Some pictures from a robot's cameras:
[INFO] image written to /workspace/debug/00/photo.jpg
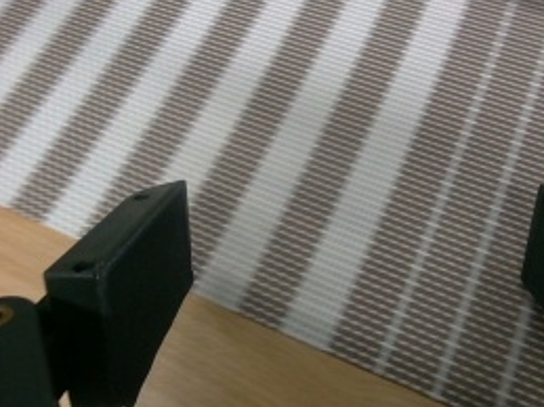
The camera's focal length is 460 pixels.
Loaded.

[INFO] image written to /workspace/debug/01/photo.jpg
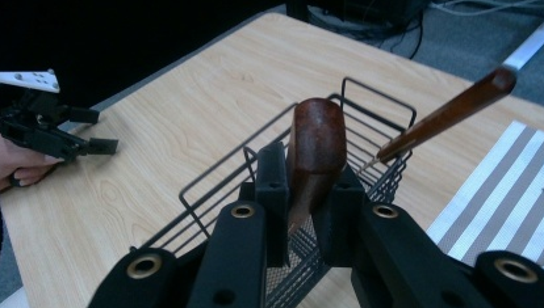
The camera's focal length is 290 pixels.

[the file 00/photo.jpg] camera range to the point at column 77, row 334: 2.6 inches
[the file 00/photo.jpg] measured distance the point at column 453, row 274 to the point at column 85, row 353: 3.0 inches
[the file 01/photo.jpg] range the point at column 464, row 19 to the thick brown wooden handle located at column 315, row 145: 78.9 inches
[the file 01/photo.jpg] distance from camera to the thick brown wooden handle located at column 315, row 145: 2.8 inches
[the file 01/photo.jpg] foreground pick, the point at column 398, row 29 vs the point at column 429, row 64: the point at column 429, row 64
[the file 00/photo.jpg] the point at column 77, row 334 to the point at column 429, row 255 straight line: 3.0 inches
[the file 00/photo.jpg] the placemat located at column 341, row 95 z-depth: 4.8 inches
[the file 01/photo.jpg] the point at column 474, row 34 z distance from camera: 59.0 inches
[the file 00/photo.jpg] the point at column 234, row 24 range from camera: 5.4 inches
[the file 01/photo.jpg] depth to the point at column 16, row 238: 14.2 inches
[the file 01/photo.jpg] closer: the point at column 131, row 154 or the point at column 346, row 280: the point at column 346, row 280
